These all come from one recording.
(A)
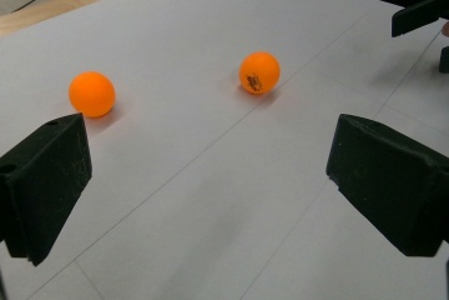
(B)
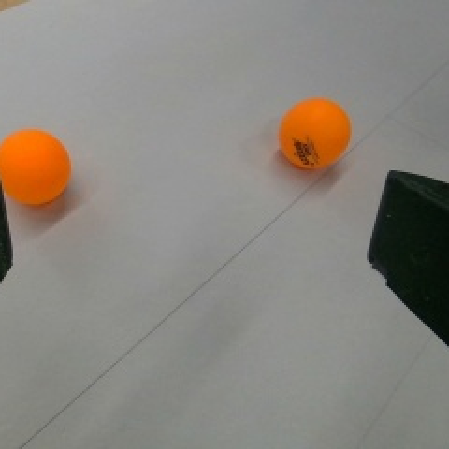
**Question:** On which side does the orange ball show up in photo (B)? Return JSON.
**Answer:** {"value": "right"}

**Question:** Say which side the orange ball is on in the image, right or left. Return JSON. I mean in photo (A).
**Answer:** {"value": "left"}

